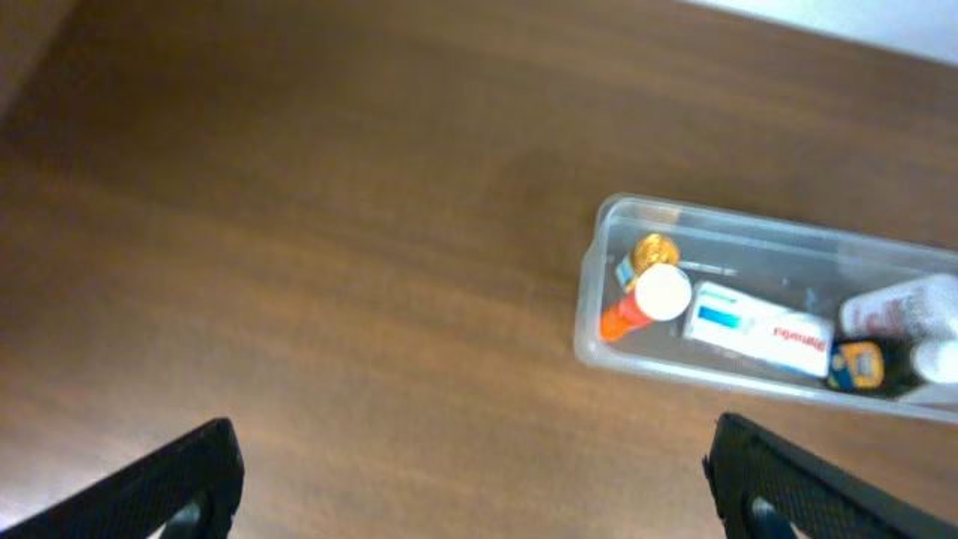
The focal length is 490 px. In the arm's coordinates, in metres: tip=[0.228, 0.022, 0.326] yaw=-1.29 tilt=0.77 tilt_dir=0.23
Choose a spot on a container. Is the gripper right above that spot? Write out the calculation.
Container: pixel (803, 267)
Spot straight below the gripper: (459, 431)
Gap right in the image ≈ 0.306 m
Gap up in the image ≈ 0.142 m
Image right, in the arm's axes = (cos(yaw), sin(yaw)) = (cos(-1.29), sin(-1.29)) = (0.277, -0.961)
Image up, in the arm's axes = (-sin(yaw), cos(yaw)) = (0.961, 0.277)
Move = gap right × image right + gap up × image up = 0.306 × (0.277, -0.961) + 0.142 × (0.961, 0.277) = (0.221, -0.255) m
Goal = tip + move = (0.228, 0.022) + (0.221, -0.255) = (0.449, -0.233) m
Length of the move = √(0.221² + (-0.255)²) = 0.337 m
Lined up (within 0.02 m)? 0.337 ≥ 0.02, so no
